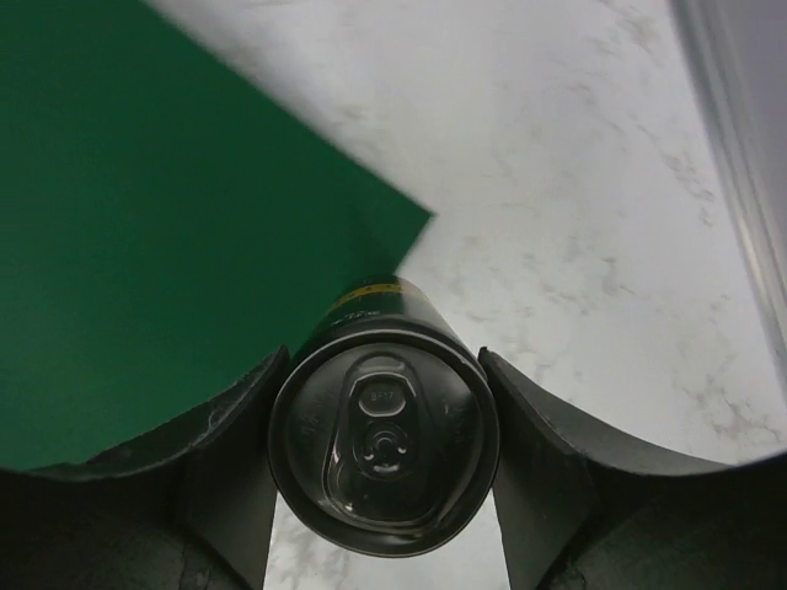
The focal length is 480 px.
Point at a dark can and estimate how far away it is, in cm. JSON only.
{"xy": [384, 433], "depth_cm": 10.8}
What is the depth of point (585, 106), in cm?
30.0
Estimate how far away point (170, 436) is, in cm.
8.3
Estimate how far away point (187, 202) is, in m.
0.249
